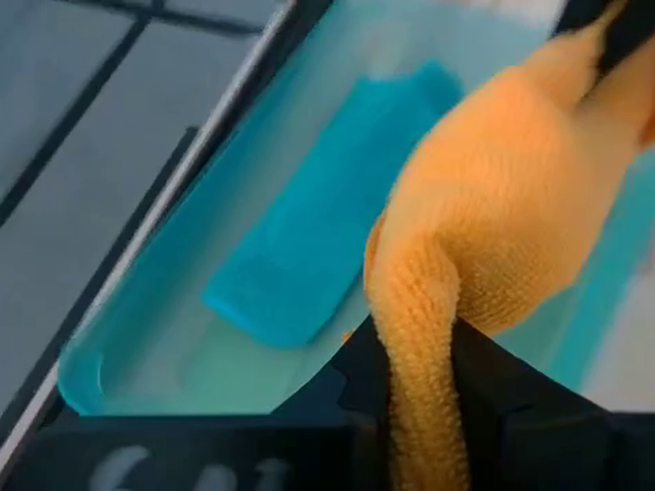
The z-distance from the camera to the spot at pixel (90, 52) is 119.7 cm.
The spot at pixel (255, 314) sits 23.1 cm from the camera.
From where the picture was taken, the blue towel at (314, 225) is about 23.6 cm away.
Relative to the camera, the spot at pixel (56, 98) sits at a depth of 115.3 cm.
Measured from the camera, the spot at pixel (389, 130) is 24.3 cm away.
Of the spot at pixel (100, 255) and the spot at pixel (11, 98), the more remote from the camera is the spot at pixel (11, 98).
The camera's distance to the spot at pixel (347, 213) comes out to 23.5 cm.
